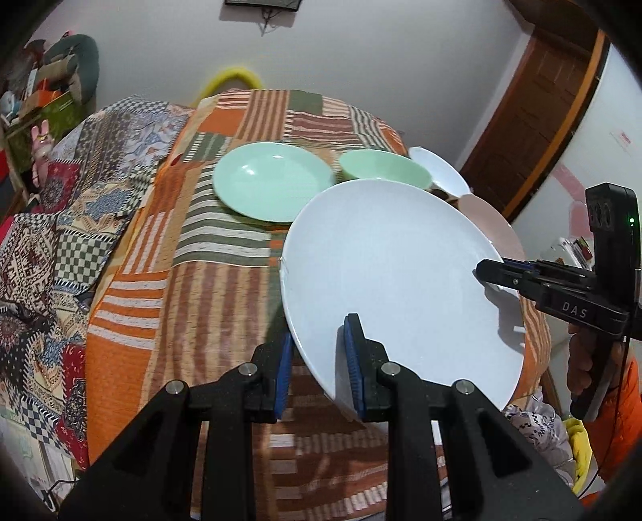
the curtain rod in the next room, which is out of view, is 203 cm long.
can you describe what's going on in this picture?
a black gripper reaches toward a big white plate on a striped orange patchwork cloth, with several other dishes behind it and another black device held by a person on the right.

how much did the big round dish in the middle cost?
i can't tell its price from a photo.

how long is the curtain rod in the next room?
it's 203 cm long.

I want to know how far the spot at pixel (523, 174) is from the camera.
Approximately 1440 millimeters.

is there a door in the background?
yes, there is

